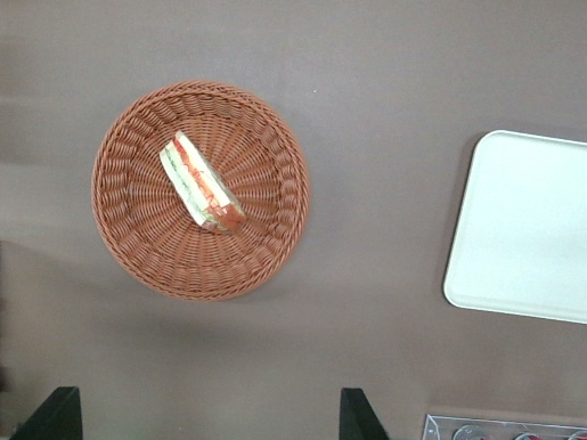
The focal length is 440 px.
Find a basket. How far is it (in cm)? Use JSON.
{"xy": [125, 219], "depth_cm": 63.3}
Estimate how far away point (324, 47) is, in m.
0.611
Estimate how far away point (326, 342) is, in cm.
69.3
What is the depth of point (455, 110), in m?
0.628
